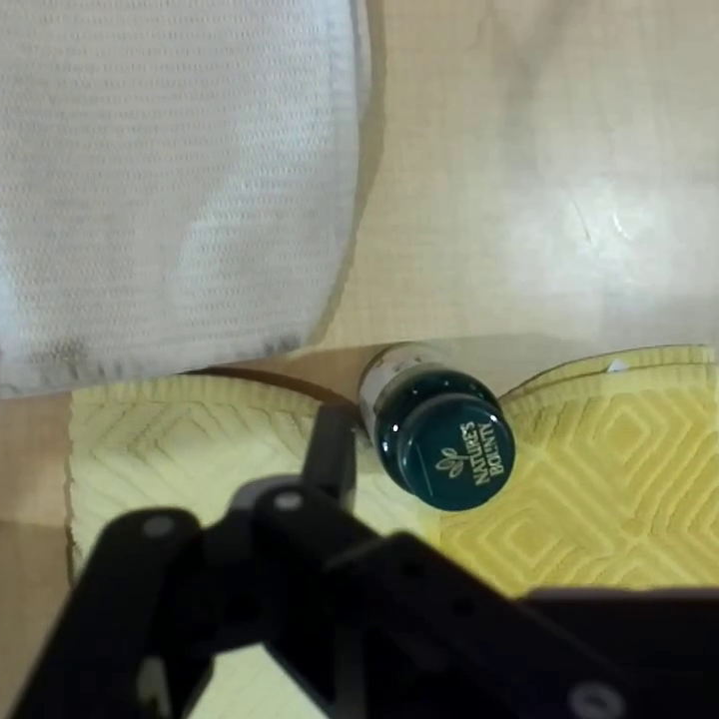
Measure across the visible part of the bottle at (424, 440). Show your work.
Real size ≈ 4.7 cm
Endpoints: (395, 481), (471, 376)
Size in the image = √((471 − 395)² + (481 − 376)²) = 130 px
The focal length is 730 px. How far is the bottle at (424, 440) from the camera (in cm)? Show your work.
Distance from the camera = focal length × real size ÷ size in the image = 730 × 4.7 ÷ 130 = 26.4 cm
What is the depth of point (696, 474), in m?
0.377
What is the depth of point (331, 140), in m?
0.307
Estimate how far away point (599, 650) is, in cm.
8.3
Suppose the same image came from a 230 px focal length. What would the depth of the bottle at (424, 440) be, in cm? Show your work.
Distance from the camera = focal length × real size ÷ size in the image = 230 × 4.7 ÷ 130 = 8.3 cm
